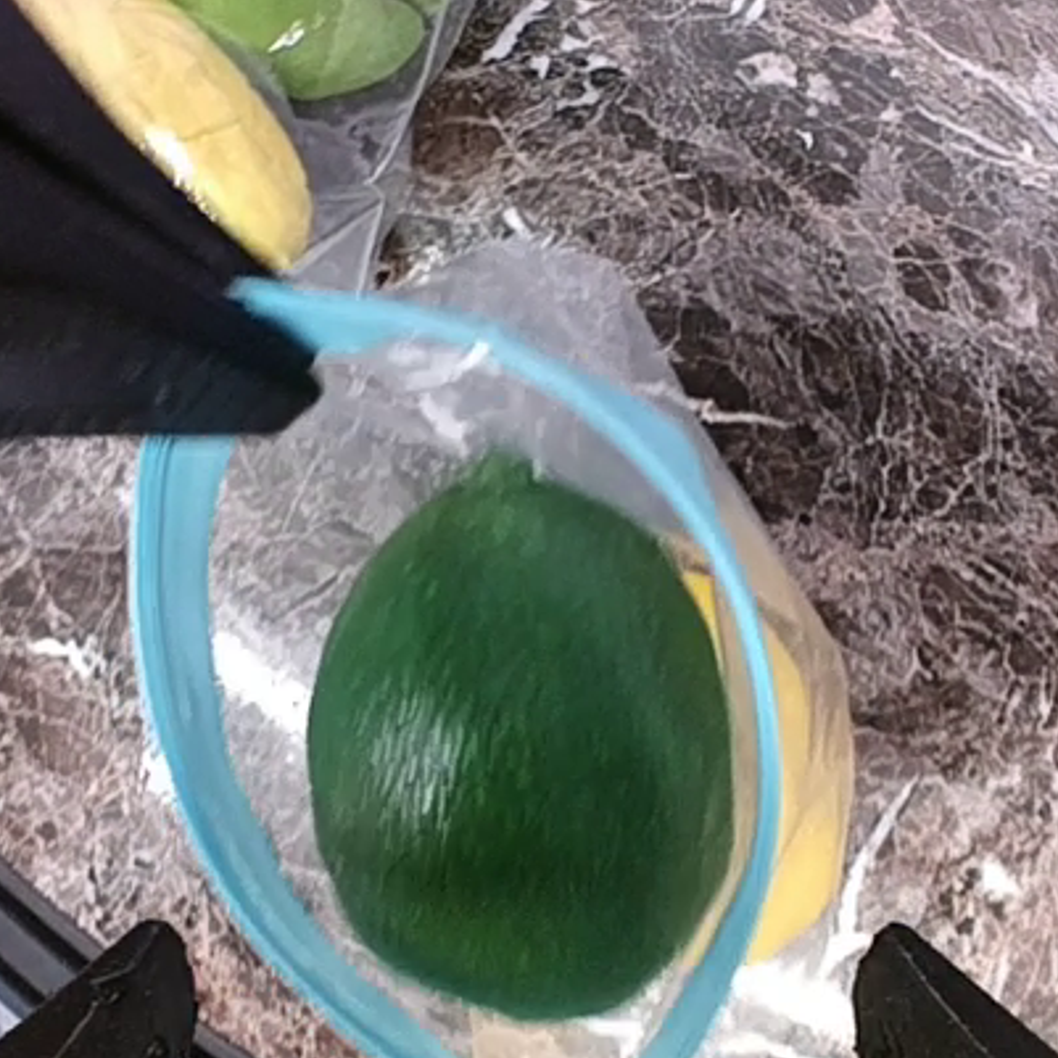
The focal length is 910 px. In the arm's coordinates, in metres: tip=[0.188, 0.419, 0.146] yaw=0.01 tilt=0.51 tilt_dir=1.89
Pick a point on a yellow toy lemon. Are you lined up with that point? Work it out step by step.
Yellow toy lemon: pixel (151, 67)
Where the gripper would land: (539, 947)
Gap right in the image ≈ -0.095 m
Gap up in the image ≈ 0.160 m
Image right, in the arm's axes = (cos(yaw), sin(yaw)) = (cos(0.01), sin(0.01)) = (1.000, 0.010)
Image up, in the arm's axes = (-sin(yaw), cos(yaw)) = (-0.010, 1.000)
Move = gap right × image right + gap up × image up = -0.095 × (1.000, 0.010) + 0.160 × (-0.010, 1.000) = (-0.097, 0.159) m
Goal = tip + move = (0.188, 0.419) + (-0.097, 0.159) = (0.091, 0.578) m
Distance to move = √((-0.097)² + 0.159²) = 0.186 m
Lined up (within 0.02 m)? 0.186 ≥ 0.02, so no
